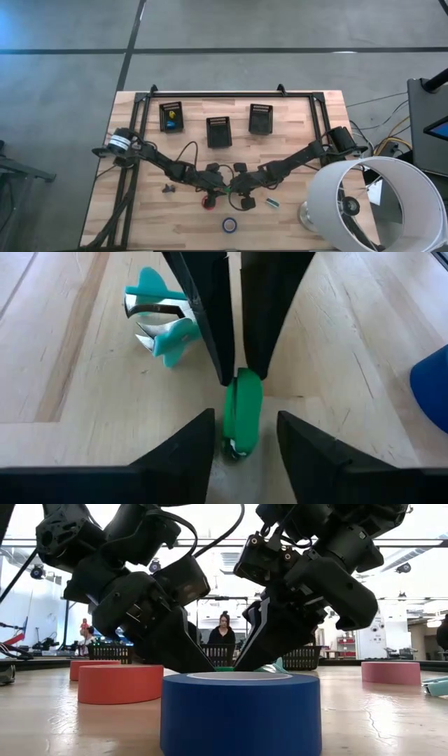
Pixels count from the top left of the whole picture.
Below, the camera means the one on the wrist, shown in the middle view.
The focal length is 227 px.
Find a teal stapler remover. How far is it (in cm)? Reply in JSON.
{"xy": [173, 336], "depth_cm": 10.9}
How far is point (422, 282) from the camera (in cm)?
21.2
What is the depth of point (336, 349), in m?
0.150
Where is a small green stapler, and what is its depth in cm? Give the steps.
Position in the image: (243, 409)
Endpoints: (237, 459), (247, 368)
Size in the image = √((247 − 237)² + (459 − 368)²) = 92 px
Real size ≈ 4.2 cm
Distance = focal length × real size ÷ size in the image = 227 × 4.2 ÷ 92 = 10.4 cm
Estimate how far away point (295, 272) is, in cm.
8.7
